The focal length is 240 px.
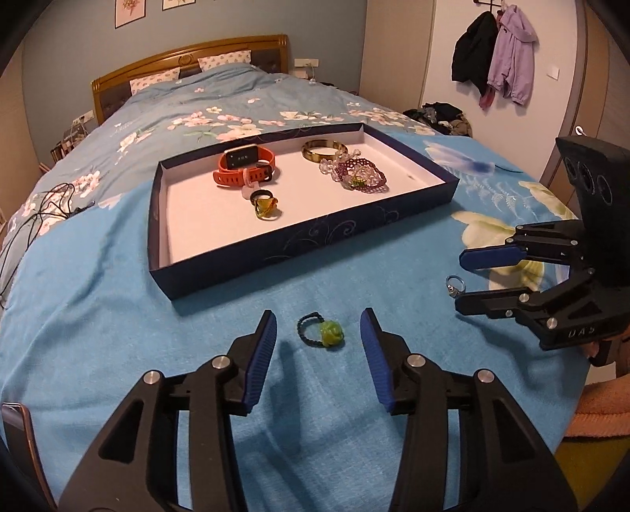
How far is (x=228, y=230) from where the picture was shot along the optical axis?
0.636 feet

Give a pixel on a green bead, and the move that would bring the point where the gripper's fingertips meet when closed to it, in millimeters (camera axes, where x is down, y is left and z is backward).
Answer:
(323,334), offset (10, -3, 1)

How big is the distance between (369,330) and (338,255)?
8.6 cm

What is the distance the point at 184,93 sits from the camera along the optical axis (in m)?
1.145

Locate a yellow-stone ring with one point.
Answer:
[265, 208]

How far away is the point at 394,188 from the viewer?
255 mm

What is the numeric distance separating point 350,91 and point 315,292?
2769mm

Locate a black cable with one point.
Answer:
(43,205)

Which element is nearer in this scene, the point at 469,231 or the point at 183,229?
the point at 183,229

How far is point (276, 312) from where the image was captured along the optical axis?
5.77 inches

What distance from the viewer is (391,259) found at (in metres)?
0.182

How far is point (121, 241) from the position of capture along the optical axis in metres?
0.175

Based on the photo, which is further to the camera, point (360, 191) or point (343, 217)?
point (360, 191)

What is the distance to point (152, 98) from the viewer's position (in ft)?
3.672

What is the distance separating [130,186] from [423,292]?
1.636ft

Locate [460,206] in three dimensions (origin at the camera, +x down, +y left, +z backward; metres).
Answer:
(-0.055, -0.165, -0.244)

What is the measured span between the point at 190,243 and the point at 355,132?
28.4cm

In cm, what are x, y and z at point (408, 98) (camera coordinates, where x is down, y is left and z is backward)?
(-137.3, -80.4, -171.1)

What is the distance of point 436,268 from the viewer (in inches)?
7.01

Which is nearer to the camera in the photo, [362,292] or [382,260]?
[362,292]

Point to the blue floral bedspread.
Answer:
(117, 299)
